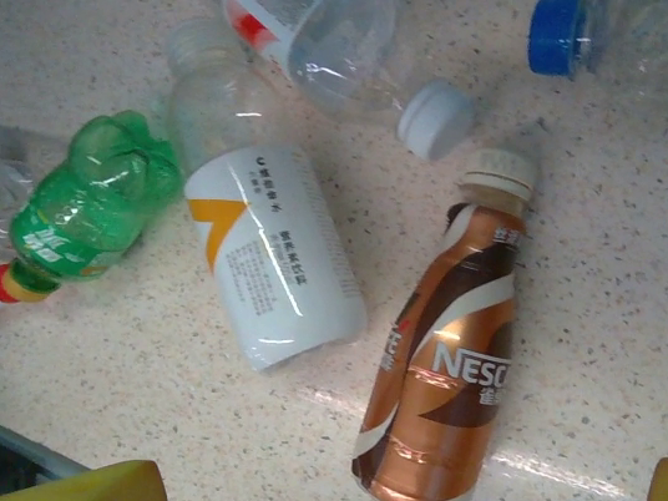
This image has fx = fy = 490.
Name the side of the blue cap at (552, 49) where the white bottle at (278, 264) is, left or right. left
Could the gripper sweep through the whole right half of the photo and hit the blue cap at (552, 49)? yes
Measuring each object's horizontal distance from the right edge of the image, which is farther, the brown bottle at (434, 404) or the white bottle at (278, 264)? the white bottle
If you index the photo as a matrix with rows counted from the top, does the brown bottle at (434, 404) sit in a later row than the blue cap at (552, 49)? yes
